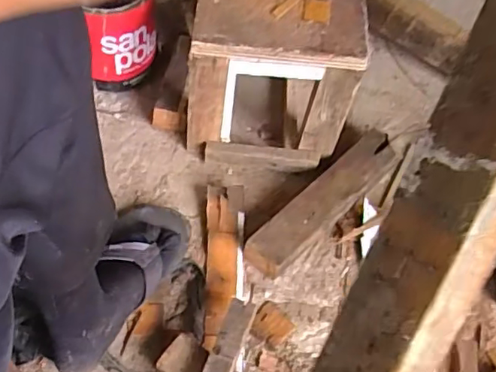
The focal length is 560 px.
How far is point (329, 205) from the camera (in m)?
0.799
